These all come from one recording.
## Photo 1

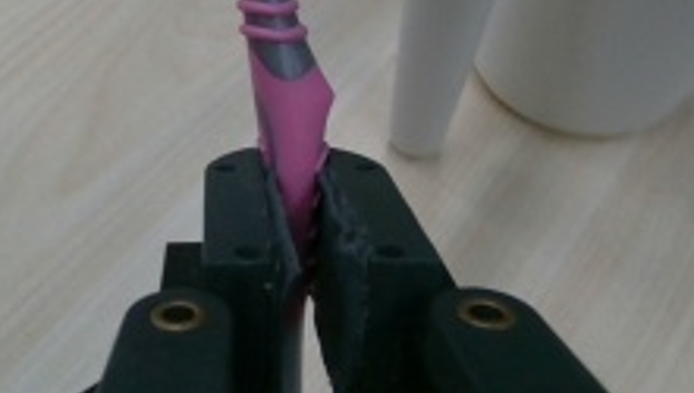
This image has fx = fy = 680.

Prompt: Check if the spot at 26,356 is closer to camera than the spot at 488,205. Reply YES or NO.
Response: YES

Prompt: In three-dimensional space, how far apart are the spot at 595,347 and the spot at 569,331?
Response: about 0.7 cm

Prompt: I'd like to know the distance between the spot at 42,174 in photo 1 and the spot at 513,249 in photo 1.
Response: about 14.8 cm

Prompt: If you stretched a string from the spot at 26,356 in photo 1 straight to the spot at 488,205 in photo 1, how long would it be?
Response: about 14.2 cm

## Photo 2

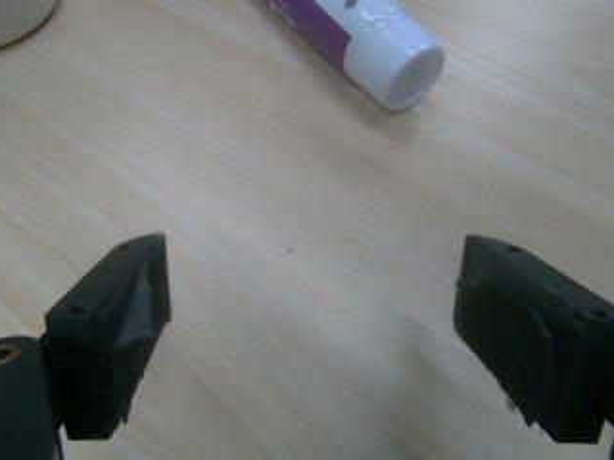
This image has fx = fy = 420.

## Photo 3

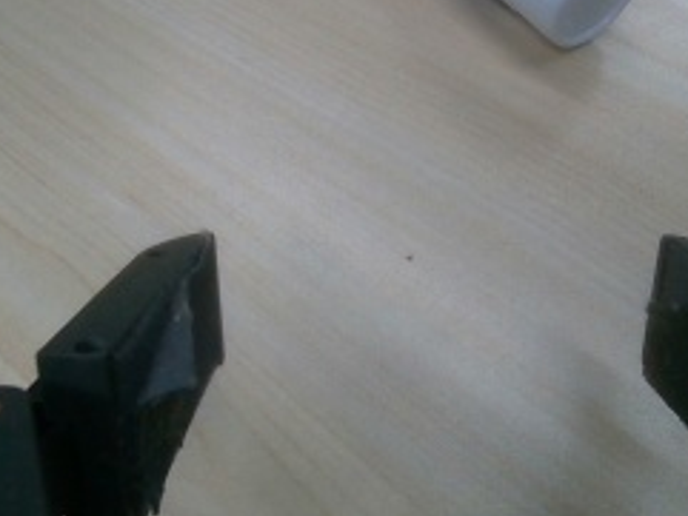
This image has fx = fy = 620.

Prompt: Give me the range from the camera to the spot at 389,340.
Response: about 13.0 cm

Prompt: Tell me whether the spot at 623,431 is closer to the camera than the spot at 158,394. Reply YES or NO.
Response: NO

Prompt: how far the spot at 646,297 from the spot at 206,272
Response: about 9.1 cm

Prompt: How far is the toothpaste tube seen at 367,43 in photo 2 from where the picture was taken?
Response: about 14.8 cm

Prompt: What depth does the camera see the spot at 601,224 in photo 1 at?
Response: about 21.6 cm

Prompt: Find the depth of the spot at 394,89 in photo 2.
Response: about 15.0 cm

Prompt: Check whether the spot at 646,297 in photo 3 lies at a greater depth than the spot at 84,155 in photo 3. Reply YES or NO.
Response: NO

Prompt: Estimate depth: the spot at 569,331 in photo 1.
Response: about 19.9 cm

